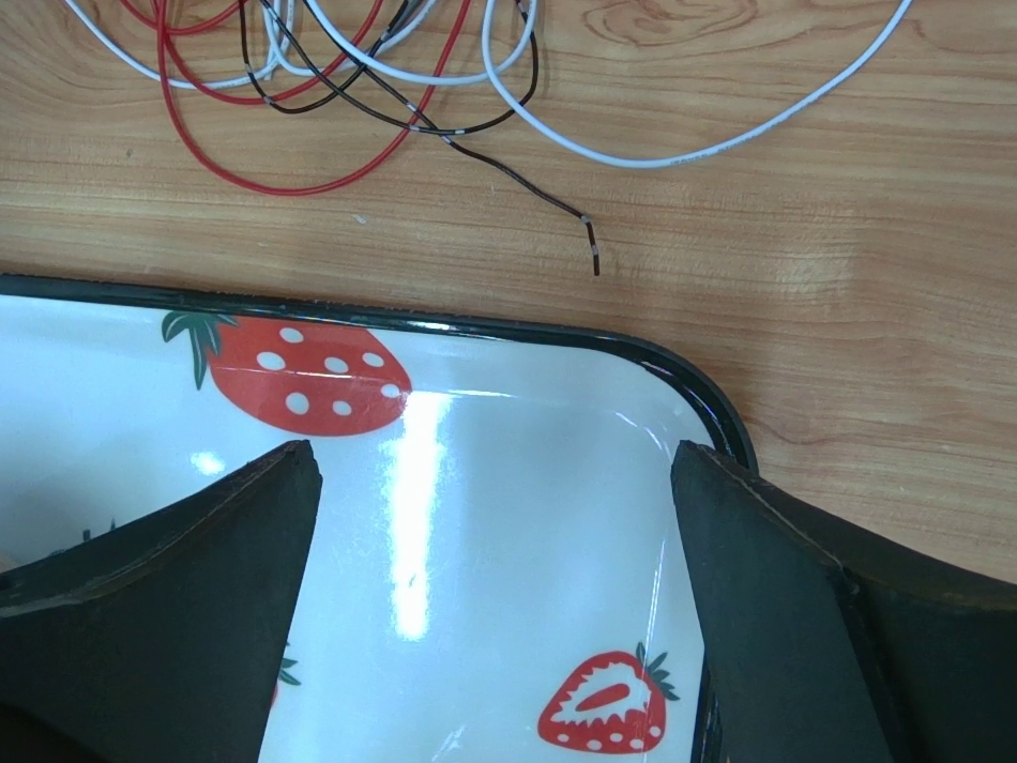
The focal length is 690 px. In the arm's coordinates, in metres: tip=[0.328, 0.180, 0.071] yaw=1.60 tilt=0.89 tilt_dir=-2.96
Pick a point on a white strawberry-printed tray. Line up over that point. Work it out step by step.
White strawberry-printed tray: at (40, 413)
Spot straight below the gripper: (529, 440)
Offset right in the picture: about -0.169 m
Offset up in the picture: about 0.008 m
Picture right, in the arm's axes = (cos(yaw), sin(yaw)) = (cos(1.60), sin(1.60)) = (-0.029, 1.000)
Picture up, in the arm's axes = (-sin(yaw), cos(yaw)) = (-1.000, -0.029)
Move = offset right * picture right + offset up * picture up = -0.169 * (-0.029, 1.000) + 0.008 * (-1.000, -0.029) = (-0.003, -0.169) m
Target = tip + move = (0.328, 0.180) + (-0.003, -0.169) = (0.325, 0.011) m
Distance to move = sqrt((-0.003)^2 + (-0.169)^2) = 0.169 m
Lined up to begin with (within 0.02 m)? 0.169 >= 0.02, so no
